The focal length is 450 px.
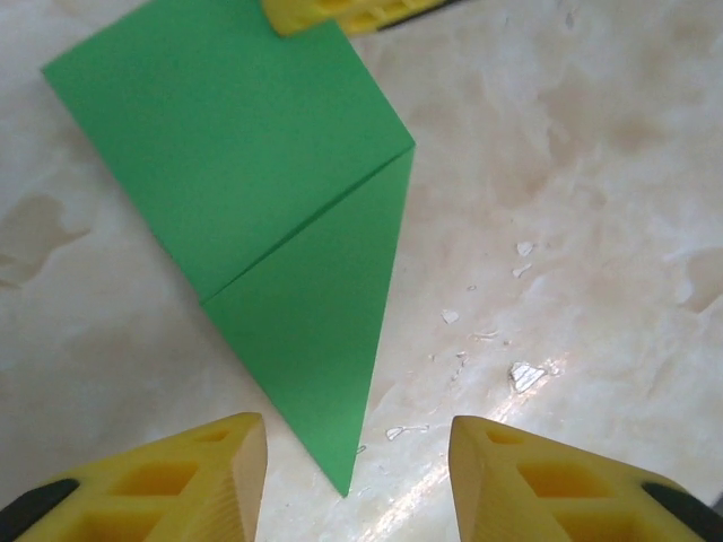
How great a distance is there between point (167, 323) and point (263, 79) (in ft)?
0.333

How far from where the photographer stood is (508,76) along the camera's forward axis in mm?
213

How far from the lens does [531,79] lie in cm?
21.5

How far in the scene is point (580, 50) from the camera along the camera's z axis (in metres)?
0.220

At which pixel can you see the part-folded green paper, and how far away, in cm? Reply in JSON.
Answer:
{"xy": [260, 169], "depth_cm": 15.8}

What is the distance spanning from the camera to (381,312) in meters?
0.169

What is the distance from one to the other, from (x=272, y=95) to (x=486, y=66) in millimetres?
115

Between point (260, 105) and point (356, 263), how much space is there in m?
0.065

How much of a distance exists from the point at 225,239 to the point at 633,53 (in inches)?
8.78

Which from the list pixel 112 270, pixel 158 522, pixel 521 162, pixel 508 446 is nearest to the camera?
pixel 158 522

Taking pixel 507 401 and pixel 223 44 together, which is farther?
pixel 507 401

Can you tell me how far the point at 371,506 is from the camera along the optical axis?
0.181m

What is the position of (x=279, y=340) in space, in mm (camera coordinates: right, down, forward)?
(-28, 25, 166)

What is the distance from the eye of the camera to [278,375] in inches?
6.65

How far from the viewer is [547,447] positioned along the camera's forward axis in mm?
75

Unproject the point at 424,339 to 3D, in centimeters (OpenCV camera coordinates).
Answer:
(3.0, 2.8, 19.2)

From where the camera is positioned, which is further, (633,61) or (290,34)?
(633,61)

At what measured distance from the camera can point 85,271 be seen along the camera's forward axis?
0.584 ft
